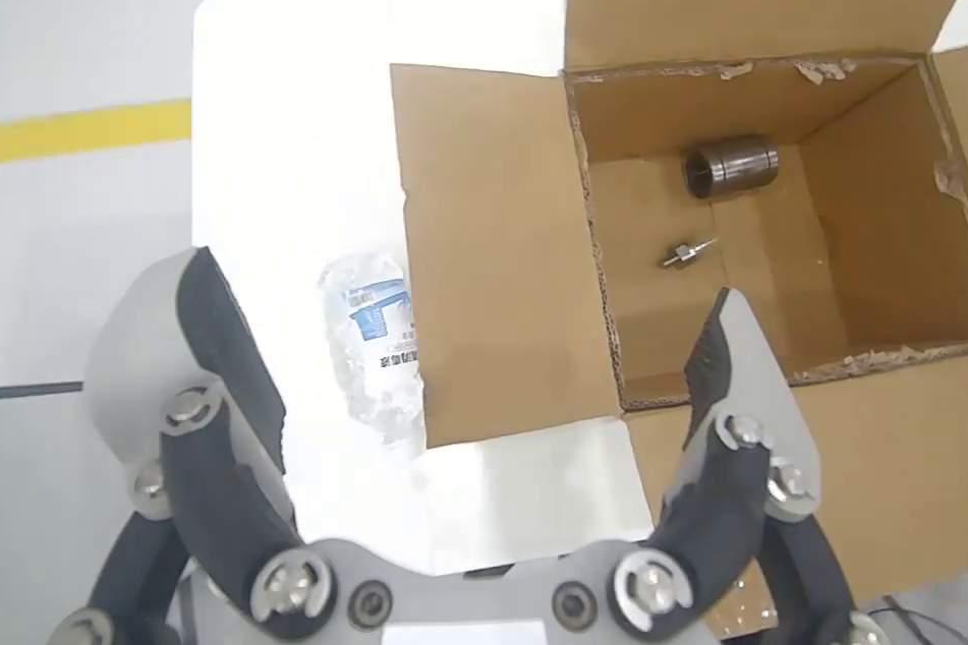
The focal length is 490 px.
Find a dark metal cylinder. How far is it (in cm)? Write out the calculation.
Pixel: (732, 170)
Endpoints: (725, 141), (738, 193)
Span in the image = sqrt((738 - 725)^2 + (193 - 141)^2) = 54 px
Physical span: about 5.1 cm
Distance from the camera = focal length * physical span / span in the image = 490 * 5.1 / 54 = 46.3 cm
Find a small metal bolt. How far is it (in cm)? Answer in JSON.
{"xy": [688, 252], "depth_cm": 46.2}
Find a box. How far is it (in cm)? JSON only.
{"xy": [784, 244], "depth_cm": 49.3}
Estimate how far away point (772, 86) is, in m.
0.384
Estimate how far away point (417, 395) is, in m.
0.401
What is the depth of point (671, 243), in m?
0.486
